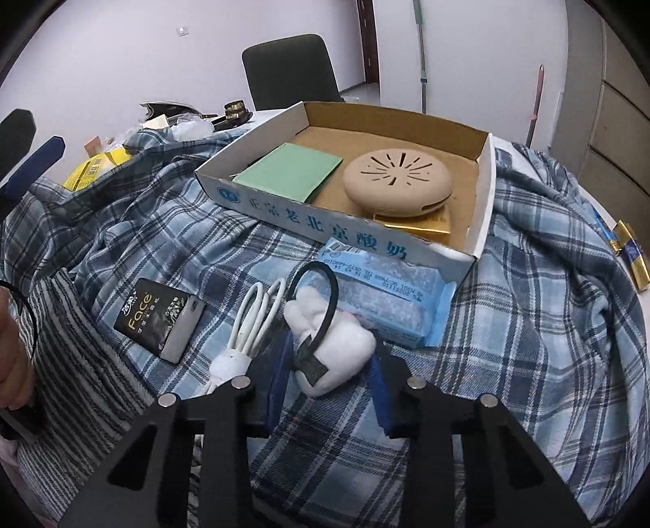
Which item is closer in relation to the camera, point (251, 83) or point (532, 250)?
point (532, 250)

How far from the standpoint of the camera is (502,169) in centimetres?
18.9

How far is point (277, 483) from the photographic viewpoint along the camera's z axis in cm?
8.9

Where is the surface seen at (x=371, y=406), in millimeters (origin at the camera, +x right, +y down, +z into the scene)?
(24, 68, 111)

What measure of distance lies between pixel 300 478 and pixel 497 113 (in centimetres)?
140.1

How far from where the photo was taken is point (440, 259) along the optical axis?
0.398 ft

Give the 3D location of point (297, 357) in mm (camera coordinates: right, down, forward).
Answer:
(-12, 39, 109)

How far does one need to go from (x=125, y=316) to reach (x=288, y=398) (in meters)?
0.131

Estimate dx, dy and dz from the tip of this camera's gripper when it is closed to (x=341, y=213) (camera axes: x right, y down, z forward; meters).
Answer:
(0.009, -0.069, 0.008)

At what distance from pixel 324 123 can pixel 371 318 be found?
27.8 cm

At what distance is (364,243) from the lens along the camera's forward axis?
0.492 ft

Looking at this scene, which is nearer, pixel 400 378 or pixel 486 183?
pixel 400 378

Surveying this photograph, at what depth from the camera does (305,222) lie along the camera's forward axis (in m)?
0.166

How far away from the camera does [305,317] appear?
0.391 feet

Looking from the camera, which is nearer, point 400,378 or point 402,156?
point 400,378

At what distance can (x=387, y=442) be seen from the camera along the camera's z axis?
9.7cm

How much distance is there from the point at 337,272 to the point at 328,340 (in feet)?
0.124

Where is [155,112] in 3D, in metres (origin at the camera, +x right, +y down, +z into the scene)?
(-0.460, -0.435, 0.461)

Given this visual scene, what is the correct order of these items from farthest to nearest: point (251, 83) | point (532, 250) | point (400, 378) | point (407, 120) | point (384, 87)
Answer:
point (384, 87), point (251, 83), point (407, 120), point (532, 250), point (400, 378)

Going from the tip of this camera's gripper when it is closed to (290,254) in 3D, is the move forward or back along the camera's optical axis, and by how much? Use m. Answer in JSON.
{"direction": "forward", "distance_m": 0.050}

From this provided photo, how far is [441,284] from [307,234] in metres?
0.098

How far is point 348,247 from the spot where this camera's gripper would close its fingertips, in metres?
0.053

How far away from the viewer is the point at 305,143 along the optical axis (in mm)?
274

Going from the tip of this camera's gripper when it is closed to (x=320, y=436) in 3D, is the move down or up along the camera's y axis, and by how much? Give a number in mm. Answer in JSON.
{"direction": "down", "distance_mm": 45}

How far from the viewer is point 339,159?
0.240 metres

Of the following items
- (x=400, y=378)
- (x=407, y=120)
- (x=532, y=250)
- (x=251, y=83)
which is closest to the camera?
(x=400, y=378)

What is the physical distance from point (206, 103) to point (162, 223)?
1852mm
